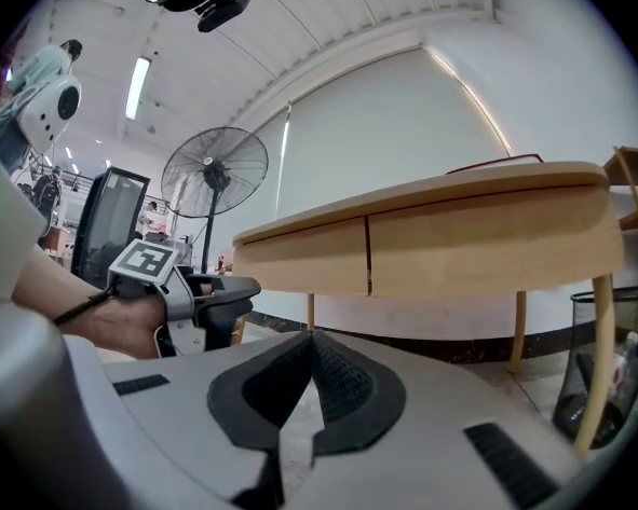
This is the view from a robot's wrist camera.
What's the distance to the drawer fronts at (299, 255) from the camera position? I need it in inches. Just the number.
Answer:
11.9
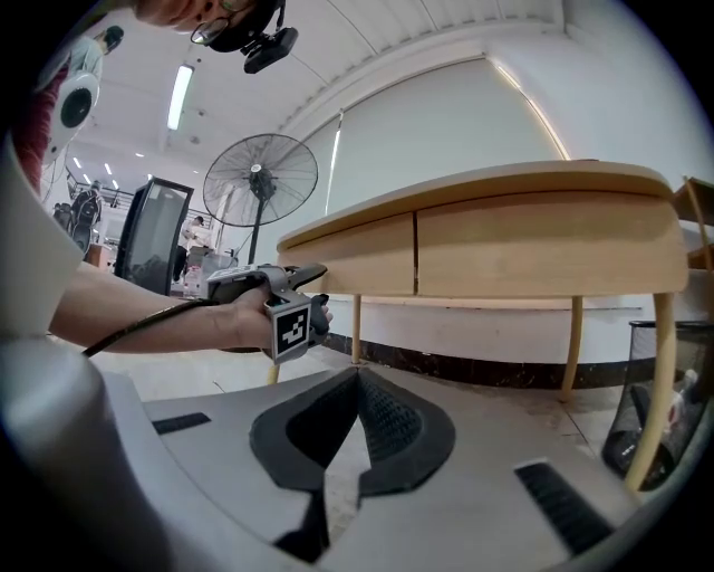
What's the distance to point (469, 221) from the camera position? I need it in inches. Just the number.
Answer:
6.9
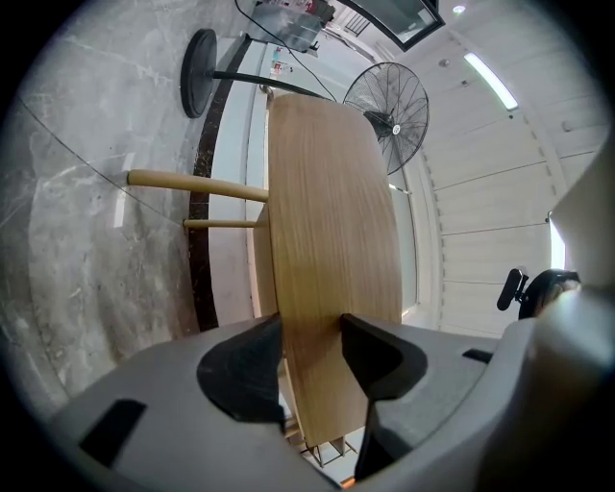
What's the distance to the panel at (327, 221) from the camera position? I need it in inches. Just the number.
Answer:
4.4
